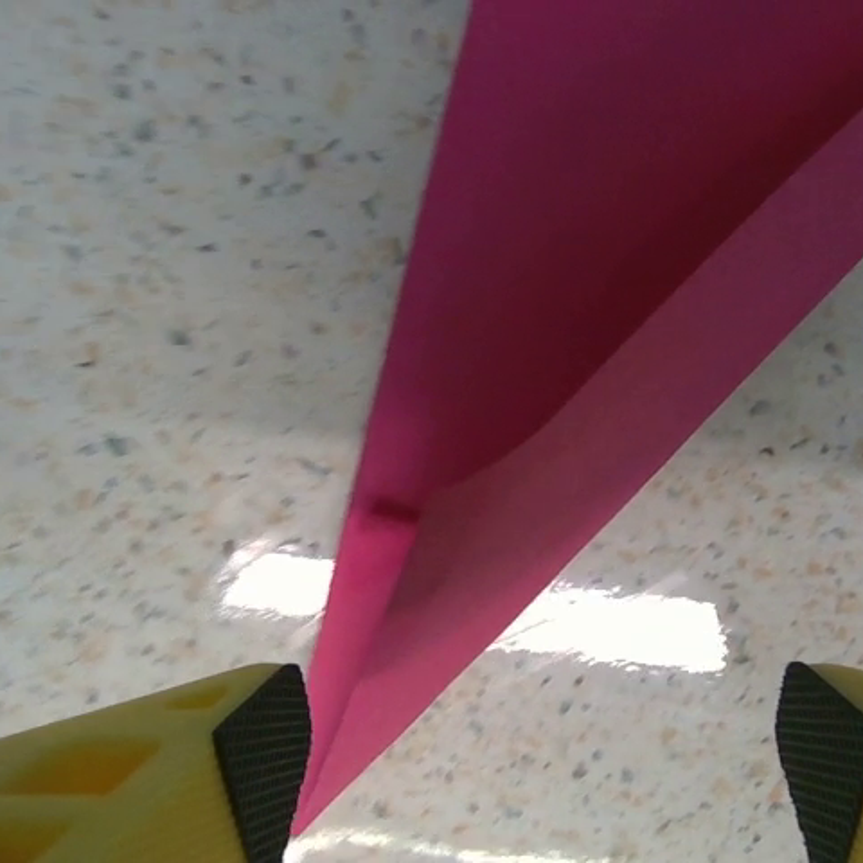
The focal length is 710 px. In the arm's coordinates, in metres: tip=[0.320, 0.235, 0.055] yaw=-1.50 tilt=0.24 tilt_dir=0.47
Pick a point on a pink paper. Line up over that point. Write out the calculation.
Pink paper: at (664, 171)
Going straight down, the gripper lands at: (563, 567)
Gap right in the picture: about 0.016 m
Gap up in the picture: about 0.070 m
Picture right, in the arm's axes = (cos(yaw), sin(yaw)) = (cos(-1.50), sin(-1.50)) = (0.071, -0.997)
Picture up, in the arm's axes = (-sin(yaw), cos(yaw)) = (0.997, 0.071)
Move = gap right * picture right + gap up * picture up = 0.016 * (0.071, -0.997) + 0.070 * (0.997, 0.071) = (0.071, -0.011) m
Goal = tip + move = (0.320, 0.235) + (0.071, -0.011) = (0.391, 0.224) m
Distance to move = sqrt(0.071^2 + (-0.011)^2) = 0.072 m
Lined up already (within 0.02 m)? 0.072 >= 0.02, so no
